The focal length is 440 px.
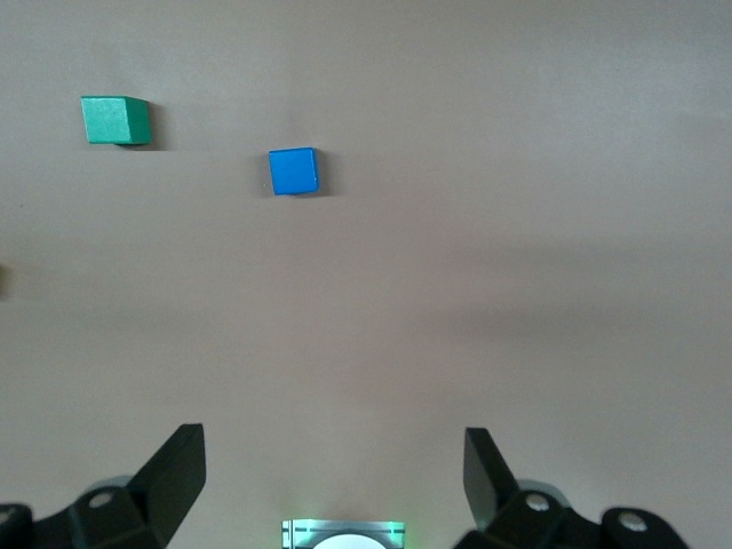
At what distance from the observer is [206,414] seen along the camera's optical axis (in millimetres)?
643

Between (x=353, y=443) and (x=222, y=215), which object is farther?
(x=353, y=443)

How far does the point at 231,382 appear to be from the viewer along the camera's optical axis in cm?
63.0

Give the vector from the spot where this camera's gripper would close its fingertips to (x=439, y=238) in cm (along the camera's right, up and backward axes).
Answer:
(10.3, 10.9, -41.2)

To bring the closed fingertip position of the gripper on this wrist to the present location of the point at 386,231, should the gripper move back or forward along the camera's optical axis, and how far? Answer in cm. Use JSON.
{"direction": "forward", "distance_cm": 40.9}

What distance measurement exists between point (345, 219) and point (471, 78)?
226 mm

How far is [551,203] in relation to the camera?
565mm

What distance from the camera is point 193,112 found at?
530 millimetres

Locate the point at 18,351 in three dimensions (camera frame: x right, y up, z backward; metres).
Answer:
(-0.489, -0.105, -0.612)

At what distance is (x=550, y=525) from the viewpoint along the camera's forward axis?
0.10m

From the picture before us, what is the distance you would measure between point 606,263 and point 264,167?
464 millimetres

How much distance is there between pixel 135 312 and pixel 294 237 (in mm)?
244

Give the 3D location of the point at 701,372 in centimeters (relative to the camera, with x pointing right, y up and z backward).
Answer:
(48.2, -13.9, -63.5)

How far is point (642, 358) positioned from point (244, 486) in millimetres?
621

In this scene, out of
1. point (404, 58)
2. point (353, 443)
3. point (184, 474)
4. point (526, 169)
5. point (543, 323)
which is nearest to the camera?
point (184, 474)

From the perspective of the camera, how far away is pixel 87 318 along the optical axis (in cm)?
60.0

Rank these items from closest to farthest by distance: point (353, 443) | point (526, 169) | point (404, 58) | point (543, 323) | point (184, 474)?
point (184, 474) < point (404, 58) < point (526, 169) < point (543, 323) < point (353, 443)

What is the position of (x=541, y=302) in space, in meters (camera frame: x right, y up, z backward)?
(0.235, -0.036, -0.602)

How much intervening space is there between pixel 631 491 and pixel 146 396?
755mm

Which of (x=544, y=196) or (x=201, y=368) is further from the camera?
(x=201, y=368)

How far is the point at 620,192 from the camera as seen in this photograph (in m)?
0.56

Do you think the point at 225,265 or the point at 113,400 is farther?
the point at 113,400

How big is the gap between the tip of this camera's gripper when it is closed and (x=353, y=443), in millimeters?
531

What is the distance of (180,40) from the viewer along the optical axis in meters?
0.51

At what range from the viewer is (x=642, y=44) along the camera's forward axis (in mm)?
515

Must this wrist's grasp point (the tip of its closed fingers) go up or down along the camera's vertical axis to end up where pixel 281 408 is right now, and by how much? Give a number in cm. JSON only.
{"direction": "down", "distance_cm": 13.3}

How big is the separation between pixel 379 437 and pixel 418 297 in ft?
0.74
